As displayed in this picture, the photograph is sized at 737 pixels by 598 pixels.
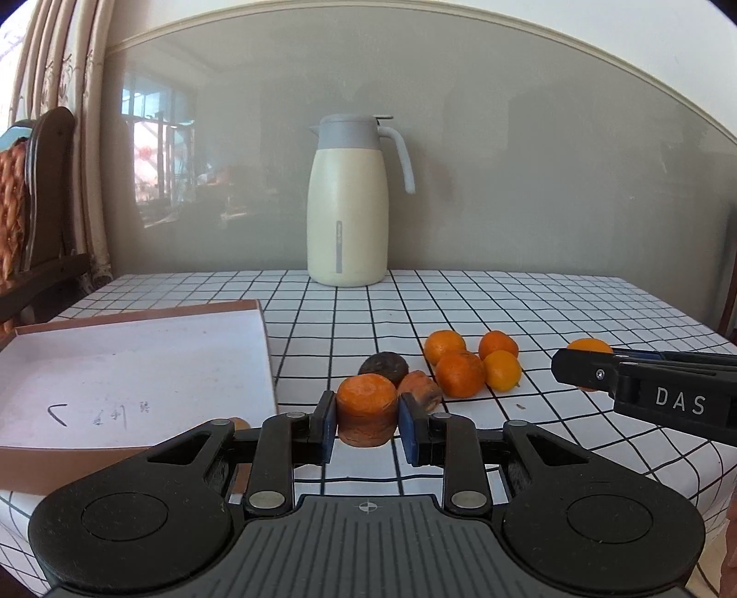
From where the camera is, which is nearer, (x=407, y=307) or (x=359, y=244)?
(x=407, y=307)

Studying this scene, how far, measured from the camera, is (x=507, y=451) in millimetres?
86

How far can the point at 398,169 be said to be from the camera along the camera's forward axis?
580mm

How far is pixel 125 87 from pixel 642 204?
48.74 inches

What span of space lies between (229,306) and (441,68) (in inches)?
22.51

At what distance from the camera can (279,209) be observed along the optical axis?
0.612m

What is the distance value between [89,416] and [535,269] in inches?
30.48

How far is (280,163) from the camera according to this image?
0.579 metres

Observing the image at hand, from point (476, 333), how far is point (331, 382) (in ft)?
0.630

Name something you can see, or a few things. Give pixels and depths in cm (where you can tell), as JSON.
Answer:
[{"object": "dark fruit", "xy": [383, 367]}, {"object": "flat-topped orange fruit", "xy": [366, 410], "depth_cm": 13.5}, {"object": "cream jug", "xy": [348, 221], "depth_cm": 49.4}, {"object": "table", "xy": [576, 313], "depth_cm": 45.8}, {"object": "brown box", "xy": [138, 449]}]

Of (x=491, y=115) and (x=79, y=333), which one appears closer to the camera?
(x=79, y=333)

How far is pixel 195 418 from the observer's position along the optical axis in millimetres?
235

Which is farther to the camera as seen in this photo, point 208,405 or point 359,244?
point 359,244

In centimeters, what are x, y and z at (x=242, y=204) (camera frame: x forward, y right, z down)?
(60.2, -24.1, -21.5)

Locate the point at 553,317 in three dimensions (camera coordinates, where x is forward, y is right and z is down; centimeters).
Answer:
(44.3, 26.4, 0.0)

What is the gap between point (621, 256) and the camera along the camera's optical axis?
2.201 ft

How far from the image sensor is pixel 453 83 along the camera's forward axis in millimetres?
533

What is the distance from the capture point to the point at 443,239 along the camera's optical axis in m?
0.644
